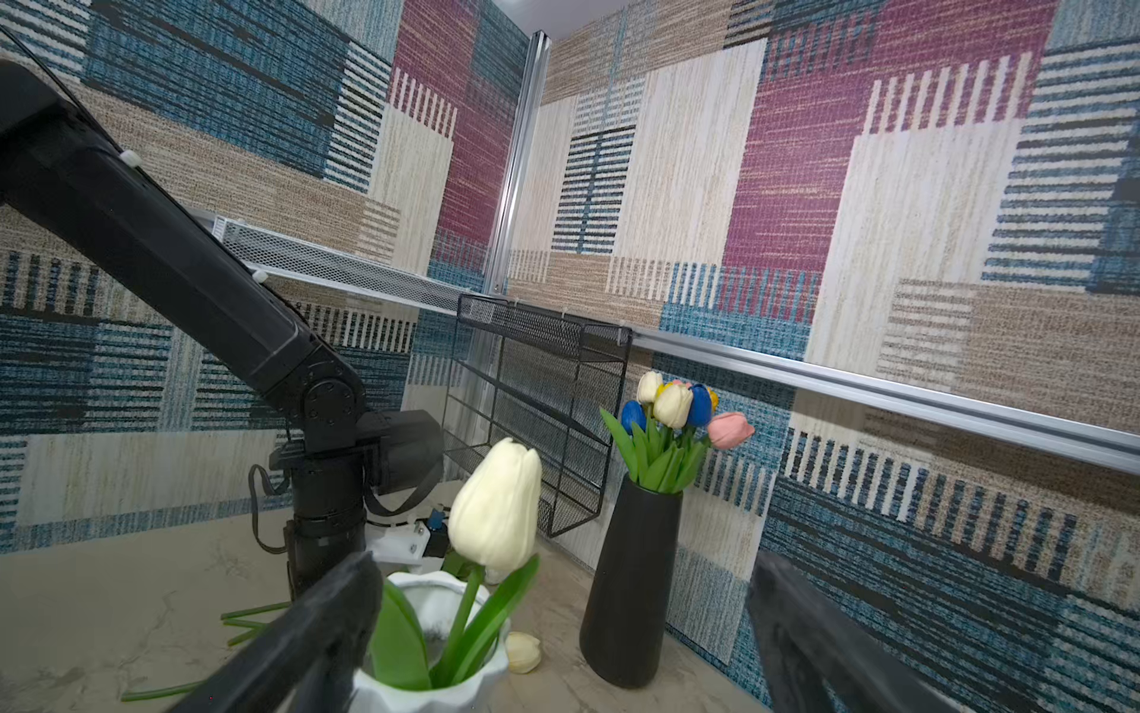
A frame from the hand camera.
the black vase seen at column 623, row 622 grip opening	9 cm
the black vase seen at column 623, row 622 length	21 cm
